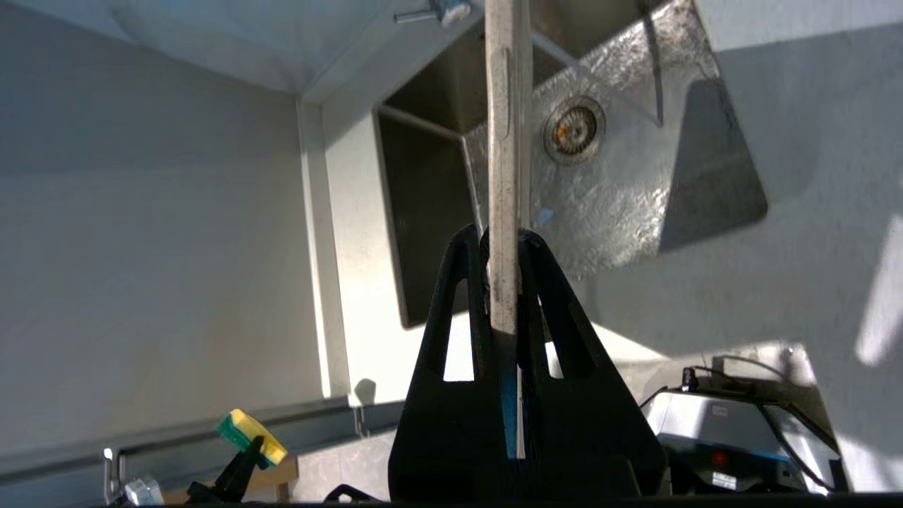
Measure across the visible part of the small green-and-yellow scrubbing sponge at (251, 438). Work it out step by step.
True size ≈ 9.0 cm
Edges: (225, 417), (280, 462)
Apparent size = √((280 − 225)² + (462 − 417)²) = 71 px
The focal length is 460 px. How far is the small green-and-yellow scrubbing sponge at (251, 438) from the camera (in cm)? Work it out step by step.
Distance = focal length × true size / apparent size = 460 × 9.0 / 71 = 58.3 cm
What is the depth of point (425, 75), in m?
0.76
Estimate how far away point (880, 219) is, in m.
0.34
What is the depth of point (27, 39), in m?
0.62
